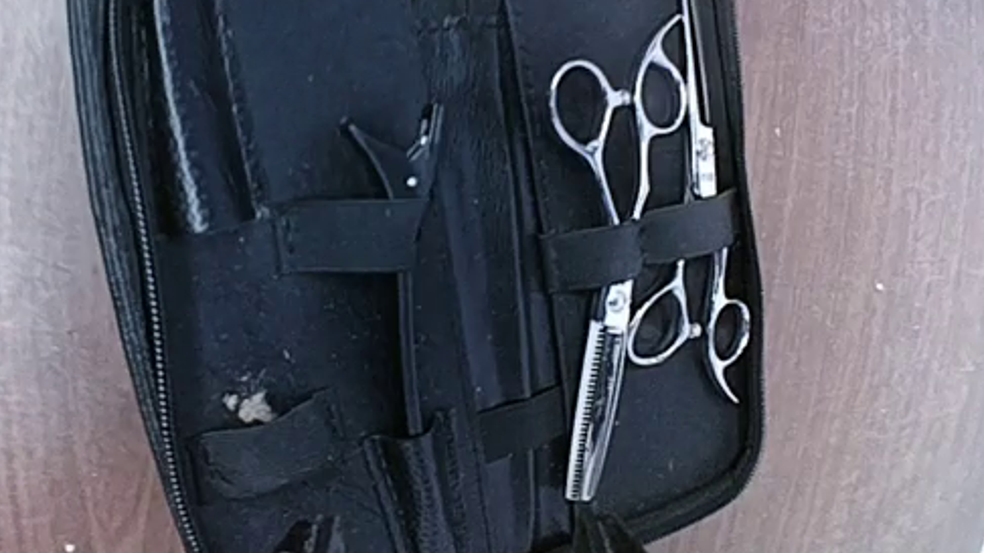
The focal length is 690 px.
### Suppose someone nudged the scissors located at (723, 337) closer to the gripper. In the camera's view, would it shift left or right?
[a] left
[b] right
[a] left

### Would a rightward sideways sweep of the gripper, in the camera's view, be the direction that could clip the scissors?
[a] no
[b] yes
[b] yes

